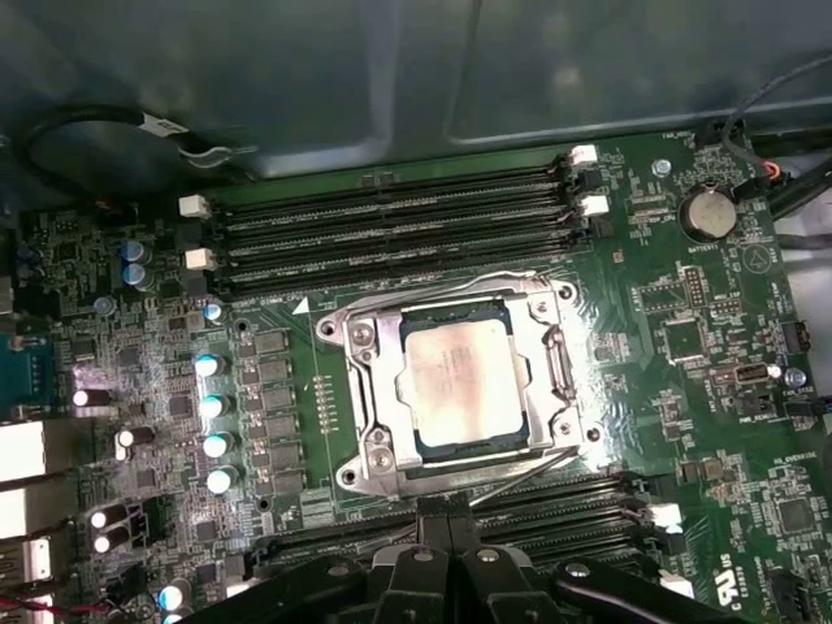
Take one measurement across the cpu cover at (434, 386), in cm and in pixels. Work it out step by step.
Real size ≈ 8.4 cm
Edge pixels: (351, 398), (571, 369)
Size in pixels = √((571 − 351)² + (398 − 369)²) = 222 px
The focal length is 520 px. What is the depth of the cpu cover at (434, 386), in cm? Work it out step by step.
Depth = focal length × real size / size in pixels = 520 × 8.4 / 222 = 19.7 cm
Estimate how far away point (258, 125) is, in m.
0.173
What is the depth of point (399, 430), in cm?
18.7
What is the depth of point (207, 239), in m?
0.185
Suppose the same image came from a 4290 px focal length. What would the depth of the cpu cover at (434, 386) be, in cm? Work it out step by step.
Depth = focal length × real size / size in pixels = 4290 × 8.4 / 222 = 162.3 cm
